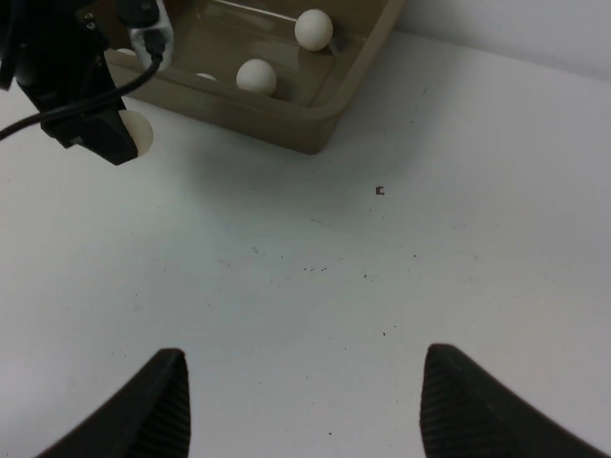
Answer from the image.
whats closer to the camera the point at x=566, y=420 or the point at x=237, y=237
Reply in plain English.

the point at x=566, y=420

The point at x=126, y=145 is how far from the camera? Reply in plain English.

Its depth is about 44.8 centimeters.

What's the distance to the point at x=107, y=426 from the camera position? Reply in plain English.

8.3 centimeters or so.

